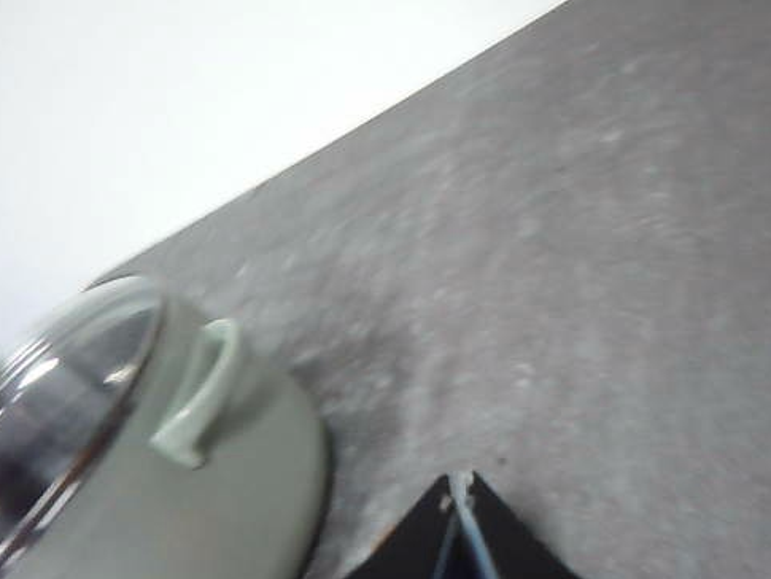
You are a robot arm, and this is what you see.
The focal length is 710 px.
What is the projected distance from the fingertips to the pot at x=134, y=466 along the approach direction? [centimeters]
Approximately 15.2 centimeters.
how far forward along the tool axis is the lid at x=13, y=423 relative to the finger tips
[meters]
0.239 meters from the fingertips.
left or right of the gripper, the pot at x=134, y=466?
The pot at x=134, y=466? left.
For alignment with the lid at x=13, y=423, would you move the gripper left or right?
Left for the lid at x=13, y=423.
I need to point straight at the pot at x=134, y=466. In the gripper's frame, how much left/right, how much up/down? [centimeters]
Go 13.7 centimeters left and 8.2 centimeters down.
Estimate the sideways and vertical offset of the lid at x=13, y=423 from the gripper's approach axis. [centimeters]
It's 24.3 centimeters left and 10.6 centimeters down.
